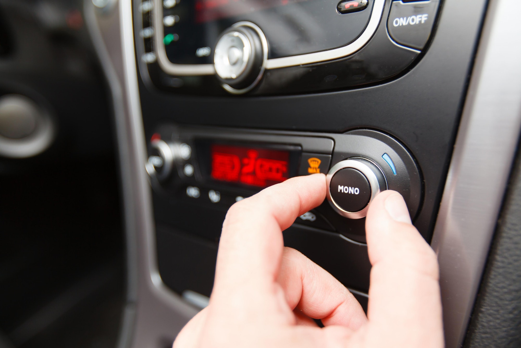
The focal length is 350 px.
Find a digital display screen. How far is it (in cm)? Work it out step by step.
Position in the image: (249, 165)
Edge pixels: (211, 162), (288, 169)
Apparent size = sqrt((288 - 211)**2 + (169 - 162)**2) = 77 px
True size ~ 5.1 cm
Depth = focal length * true size / apparent size = 350 * 5.1 / 77 = 23.2 cm
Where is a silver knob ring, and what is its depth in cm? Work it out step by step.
Position in the image: (369, 179)
Edge pixels: (351, 218), (354, 159)
Apparent size = sqrt((354 - 351)**2 + (218 - 159)**2) = 59 px
True size ~ 3.1 cm
Depth = focal length * true size / apparent size = 350 * 3.1 / 59 = 18.4 cm
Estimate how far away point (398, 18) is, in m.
0.172
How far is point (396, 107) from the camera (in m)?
0.180
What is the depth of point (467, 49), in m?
0.161
